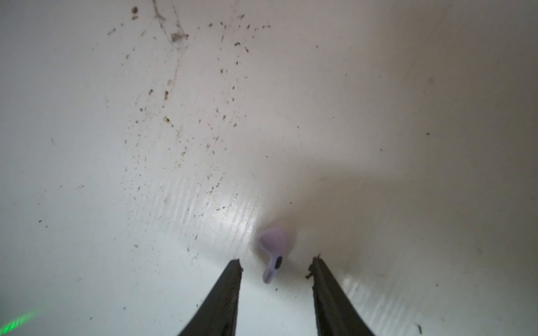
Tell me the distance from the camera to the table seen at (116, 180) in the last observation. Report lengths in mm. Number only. 121
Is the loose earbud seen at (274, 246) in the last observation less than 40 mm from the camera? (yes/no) No
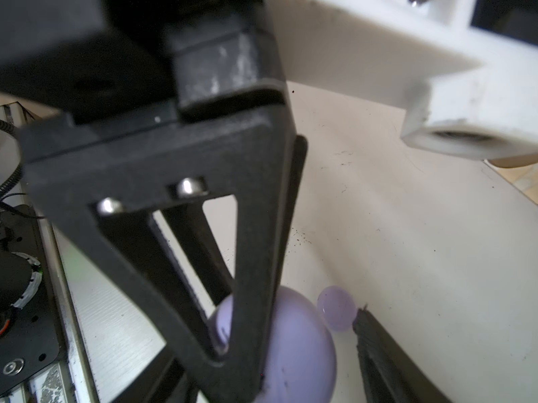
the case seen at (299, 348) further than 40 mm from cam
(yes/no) Yes
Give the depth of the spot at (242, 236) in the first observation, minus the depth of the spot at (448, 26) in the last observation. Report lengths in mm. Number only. 63
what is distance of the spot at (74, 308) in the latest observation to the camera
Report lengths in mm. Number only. 281
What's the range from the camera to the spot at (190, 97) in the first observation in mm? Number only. 111
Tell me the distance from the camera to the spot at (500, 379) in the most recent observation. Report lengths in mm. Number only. 272
